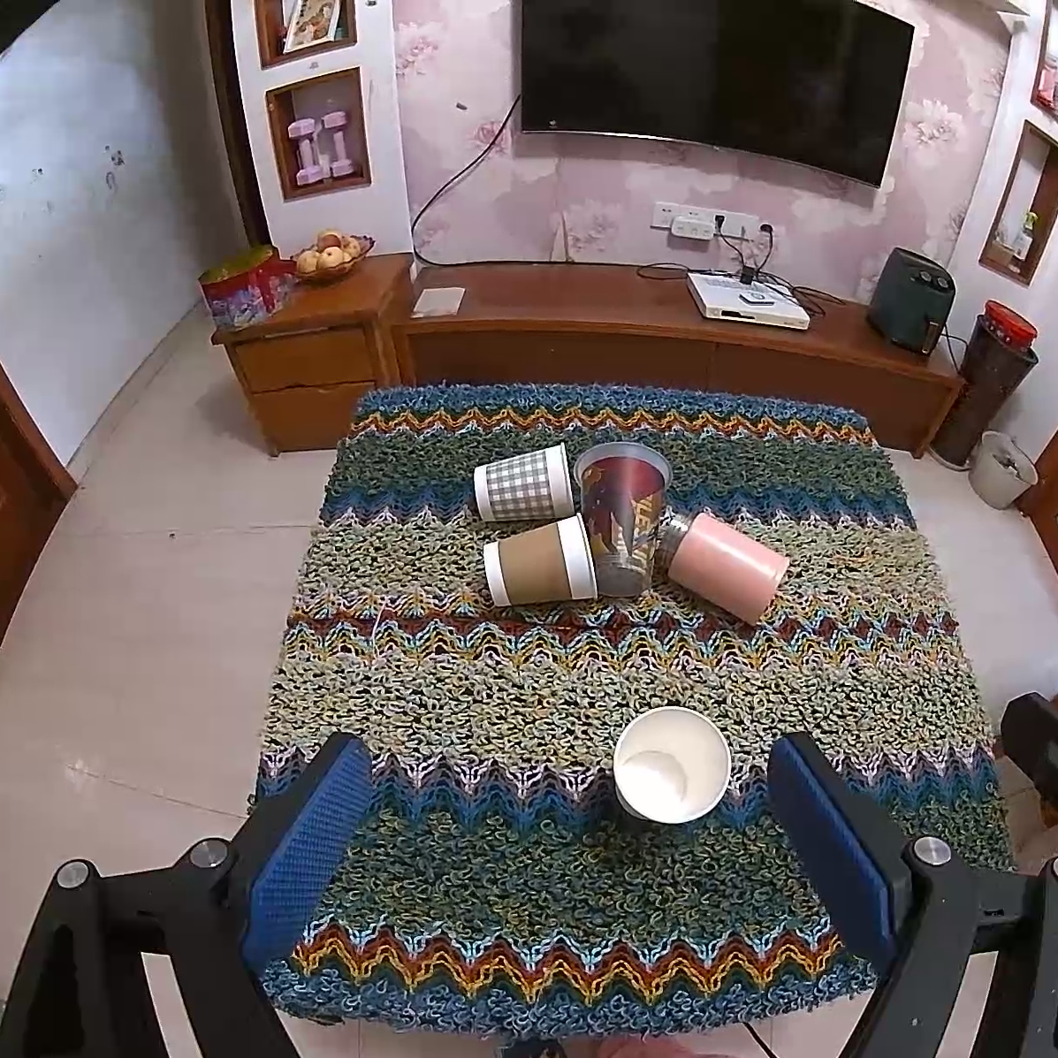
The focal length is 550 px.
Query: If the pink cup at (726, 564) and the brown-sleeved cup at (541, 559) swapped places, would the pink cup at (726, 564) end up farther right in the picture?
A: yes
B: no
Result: B: no
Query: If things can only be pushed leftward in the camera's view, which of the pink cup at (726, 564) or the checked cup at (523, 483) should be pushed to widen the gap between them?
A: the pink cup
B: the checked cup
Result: B: the checked cup
